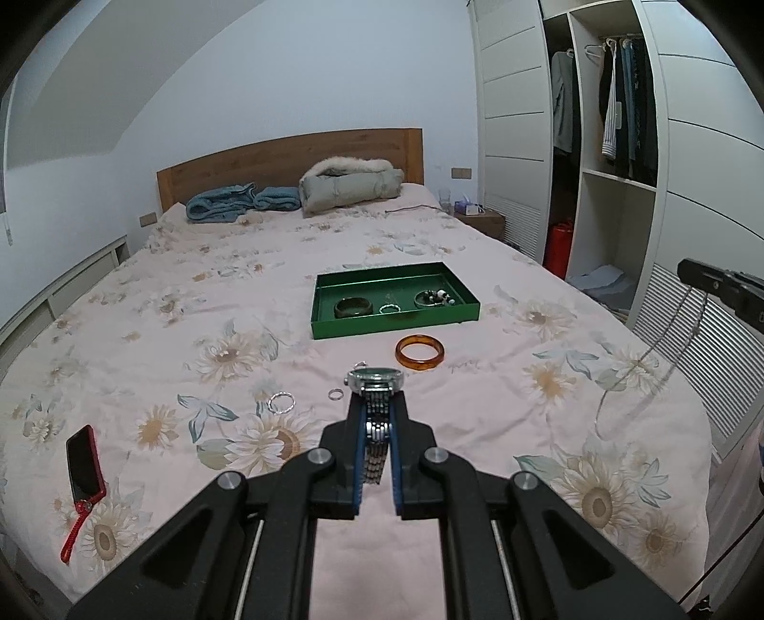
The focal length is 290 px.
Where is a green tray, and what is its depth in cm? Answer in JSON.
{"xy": [386, 285], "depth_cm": 66.4}
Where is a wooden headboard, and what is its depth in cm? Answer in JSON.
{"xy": [280, 162], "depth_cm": 162.9}
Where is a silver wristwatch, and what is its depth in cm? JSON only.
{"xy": [375, 386], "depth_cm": 10.9}
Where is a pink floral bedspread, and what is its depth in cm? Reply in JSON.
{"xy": [173, 356], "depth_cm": 45.2}
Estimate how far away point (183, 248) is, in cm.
118.4
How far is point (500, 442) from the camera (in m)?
0.299
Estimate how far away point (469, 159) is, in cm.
188.8
